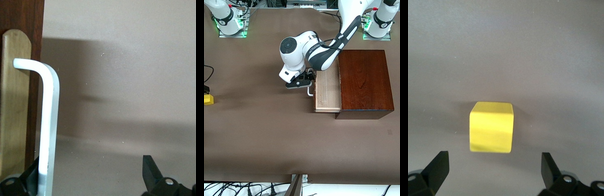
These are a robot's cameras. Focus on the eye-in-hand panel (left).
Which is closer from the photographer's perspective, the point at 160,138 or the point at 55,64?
the point at 160,138

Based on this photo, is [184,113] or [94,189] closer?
[184,113]

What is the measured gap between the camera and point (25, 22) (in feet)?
0.453

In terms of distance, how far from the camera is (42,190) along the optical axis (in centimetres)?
12.0

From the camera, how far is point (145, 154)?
0.849 ft

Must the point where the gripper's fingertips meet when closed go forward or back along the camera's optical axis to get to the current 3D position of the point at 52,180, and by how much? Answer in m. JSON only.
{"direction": "back", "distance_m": 0.038}

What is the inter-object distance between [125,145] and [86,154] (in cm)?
7.0

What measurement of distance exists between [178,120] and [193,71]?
0.263ft

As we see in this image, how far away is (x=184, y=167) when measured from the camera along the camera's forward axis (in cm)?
24.8

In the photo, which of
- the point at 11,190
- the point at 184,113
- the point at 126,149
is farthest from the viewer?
the point at 126,149

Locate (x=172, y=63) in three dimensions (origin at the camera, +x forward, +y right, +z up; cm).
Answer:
(24.0, 11.6, 5.3)

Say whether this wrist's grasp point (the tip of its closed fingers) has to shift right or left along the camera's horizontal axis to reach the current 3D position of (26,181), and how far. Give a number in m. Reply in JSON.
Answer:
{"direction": "left", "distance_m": 0.050}

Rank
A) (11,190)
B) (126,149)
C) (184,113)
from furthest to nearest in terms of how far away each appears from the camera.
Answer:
(126,149) → (184,113) → (11,190)

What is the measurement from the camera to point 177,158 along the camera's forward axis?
0.249 metres

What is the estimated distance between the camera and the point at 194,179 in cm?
24.6

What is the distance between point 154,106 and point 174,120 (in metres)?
0.039

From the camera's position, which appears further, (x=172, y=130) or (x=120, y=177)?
(x=120, y=177)

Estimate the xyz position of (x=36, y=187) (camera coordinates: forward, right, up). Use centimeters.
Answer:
(12.4, -4.7, -7.0)

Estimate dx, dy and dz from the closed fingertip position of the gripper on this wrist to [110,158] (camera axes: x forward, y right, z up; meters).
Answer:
(0.107, 0.022, -0.040)

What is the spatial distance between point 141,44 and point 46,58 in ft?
0.532

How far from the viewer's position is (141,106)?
25.4 centimetres

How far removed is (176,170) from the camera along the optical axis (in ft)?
0.823

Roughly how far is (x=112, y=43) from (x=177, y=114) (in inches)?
6.07

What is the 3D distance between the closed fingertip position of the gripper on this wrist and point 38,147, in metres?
0.084

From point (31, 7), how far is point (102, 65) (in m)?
0.139

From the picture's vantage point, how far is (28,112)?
0.509 feet

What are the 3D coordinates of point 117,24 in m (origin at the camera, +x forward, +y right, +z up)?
(0.252, 0.030, 0.118)
